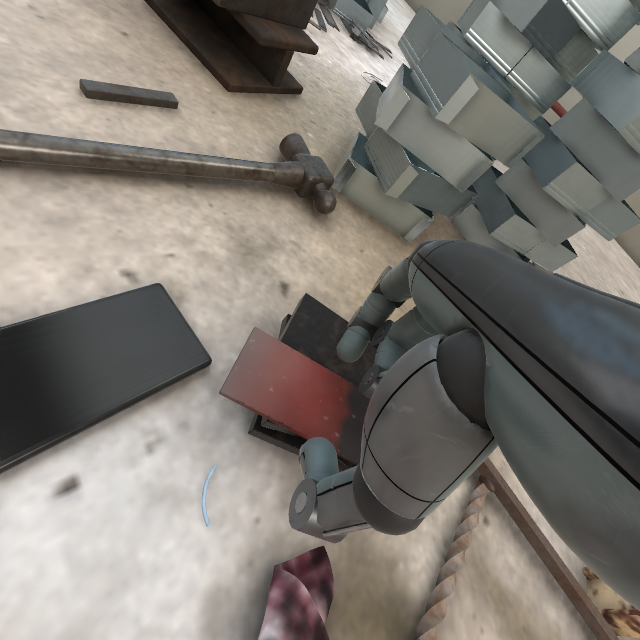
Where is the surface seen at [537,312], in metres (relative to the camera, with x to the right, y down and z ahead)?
(0.048, -0.002, 0.072)

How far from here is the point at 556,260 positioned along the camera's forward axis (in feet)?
1.883

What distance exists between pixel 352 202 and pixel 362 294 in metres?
0.156

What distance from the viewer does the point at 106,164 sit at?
9.95 inches

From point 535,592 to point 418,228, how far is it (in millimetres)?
393

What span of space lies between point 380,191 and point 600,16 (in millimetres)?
382

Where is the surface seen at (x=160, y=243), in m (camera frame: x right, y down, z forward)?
(-0.124, -0.059, 0.256)

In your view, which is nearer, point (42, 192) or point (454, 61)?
point (42, 192)

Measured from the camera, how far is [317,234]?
1.203 feet

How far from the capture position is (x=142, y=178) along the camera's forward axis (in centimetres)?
27.9

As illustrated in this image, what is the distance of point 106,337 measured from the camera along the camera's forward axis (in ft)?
0.638

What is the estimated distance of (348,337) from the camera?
0.205 meters

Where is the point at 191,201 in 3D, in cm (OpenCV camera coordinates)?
(-11.4, -10.6, 29.5)

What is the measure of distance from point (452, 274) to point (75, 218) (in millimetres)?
254

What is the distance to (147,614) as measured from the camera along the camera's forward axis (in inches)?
6.03

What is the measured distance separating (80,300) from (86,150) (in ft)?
0.389

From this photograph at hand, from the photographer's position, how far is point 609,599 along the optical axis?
0.957ft

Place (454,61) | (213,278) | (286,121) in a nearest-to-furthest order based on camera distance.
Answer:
(213,278) < (454,61) < (286,121)

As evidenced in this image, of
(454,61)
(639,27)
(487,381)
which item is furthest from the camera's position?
(639,27)

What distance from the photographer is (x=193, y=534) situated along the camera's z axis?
0.177 m

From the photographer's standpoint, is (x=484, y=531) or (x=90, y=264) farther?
(x=484, y=531)

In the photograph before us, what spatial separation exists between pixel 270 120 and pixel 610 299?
46.7 cm
